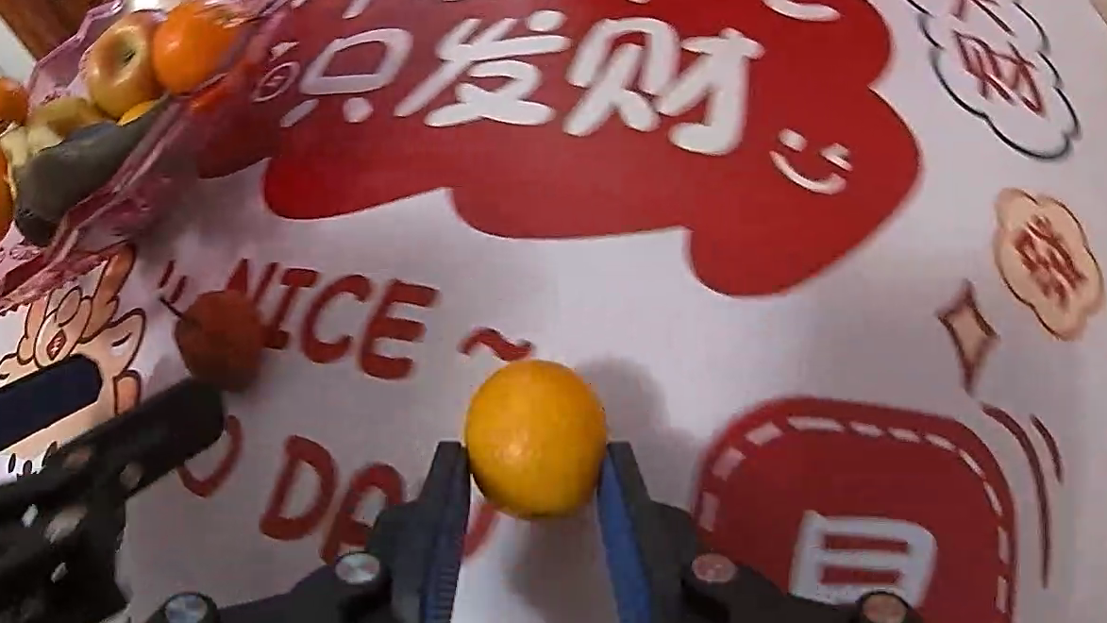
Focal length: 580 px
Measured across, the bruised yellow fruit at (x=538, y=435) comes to 2.9cm.
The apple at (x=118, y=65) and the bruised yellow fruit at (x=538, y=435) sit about 29.2cm from each other.
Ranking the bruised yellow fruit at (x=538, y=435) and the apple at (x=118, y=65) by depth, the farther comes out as the apple.
